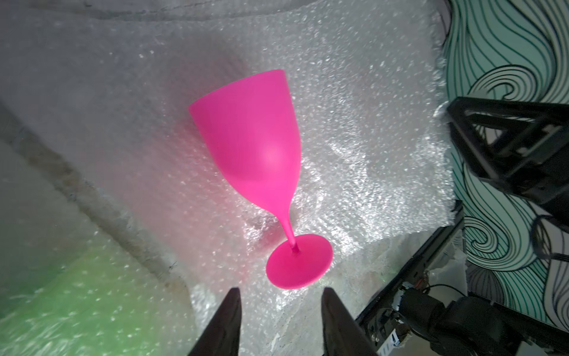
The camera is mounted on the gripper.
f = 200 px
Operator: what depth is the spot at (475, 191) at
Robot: Roughly 0.481 m.
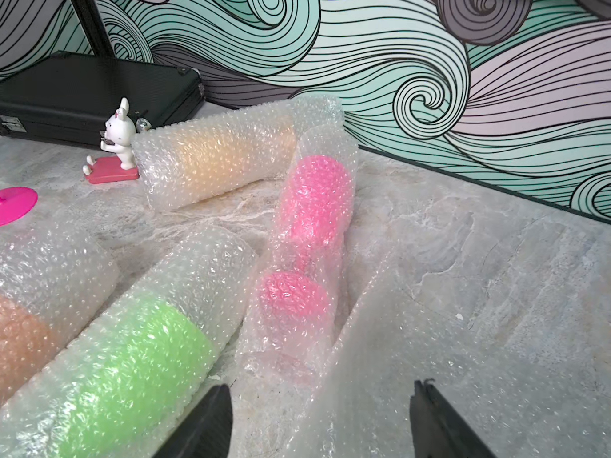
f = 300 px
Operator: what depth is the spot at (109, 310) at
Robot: Roughly 0.246 m.
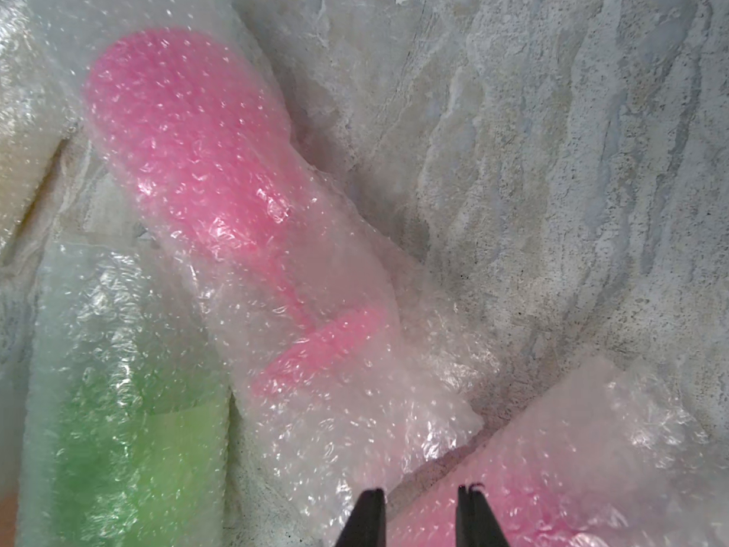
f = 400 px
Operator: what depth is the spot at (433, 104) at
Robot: Roughly 0.226 m.
